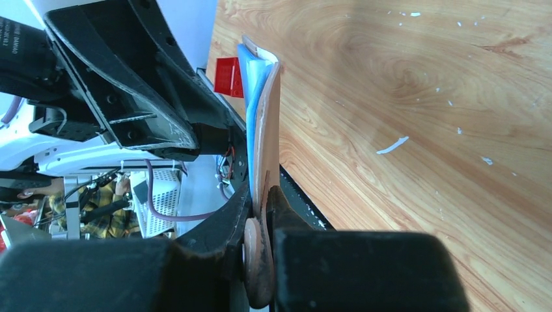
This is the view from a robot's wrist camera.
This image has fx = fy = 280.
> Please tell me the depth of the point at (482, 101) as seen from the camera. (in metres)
Around 0.180 m.
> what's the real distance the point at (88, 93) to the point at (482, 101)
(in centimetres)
Estimated: 27.0 cm.
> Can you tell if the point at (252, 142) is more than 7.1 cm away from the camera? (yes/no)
Yes
